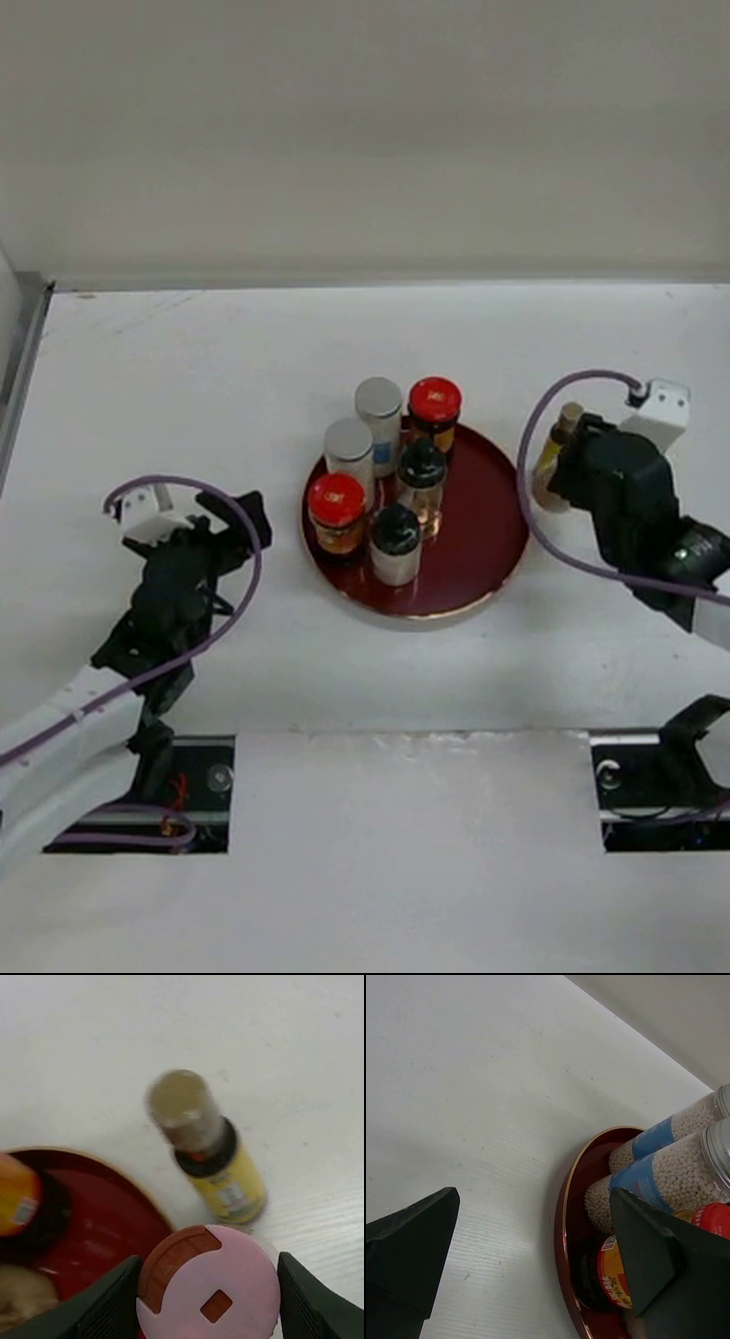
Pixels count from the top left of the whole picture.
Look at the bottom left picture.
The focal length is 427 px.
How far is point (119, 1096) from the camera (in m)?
0.371
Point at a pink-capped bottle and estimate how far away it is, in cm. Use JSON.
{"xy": [209, 1297], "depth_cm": 13.7}
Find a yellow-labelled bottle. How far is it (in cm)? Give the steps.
Location: (206, 1151)
Edges: (180, 1165), (235, 1129)
Size in the image = √((235 − 180)² + (1165 − 1129)²) = 66 px
Physical size ≈ 3.4 cm
Depth = focal length × physical size ÷ size in the image = 427 × 3.4 ÷ 66 = 22.0 cm
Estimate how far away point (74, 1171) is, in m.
0.353
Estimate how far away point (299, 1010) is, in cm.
35.7
